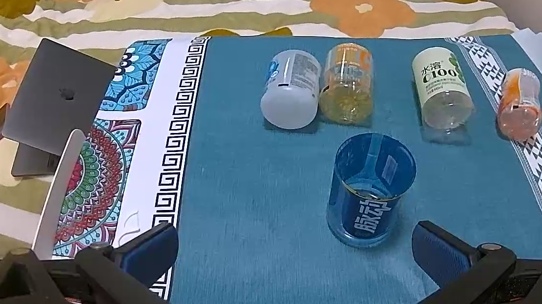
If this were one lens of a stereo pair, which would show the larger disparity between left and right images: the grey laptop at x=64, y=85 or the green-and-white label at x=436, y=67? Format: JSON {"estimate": "the green-and-white label"}
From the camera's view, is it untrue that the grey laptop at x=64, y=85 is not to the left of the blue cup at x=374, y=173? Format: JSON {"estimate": "yes"}
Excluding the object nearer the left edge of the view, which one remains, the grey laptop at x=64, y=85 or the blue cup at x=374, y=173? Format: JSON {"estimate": "the blue cup"}
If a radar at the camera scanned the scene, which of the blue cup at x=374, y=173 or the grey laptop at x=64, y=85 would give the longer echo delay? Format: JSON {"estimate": "the grey laptop"}
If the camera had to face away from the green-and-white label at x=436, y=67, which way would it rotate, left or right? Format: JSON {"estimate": "left"}
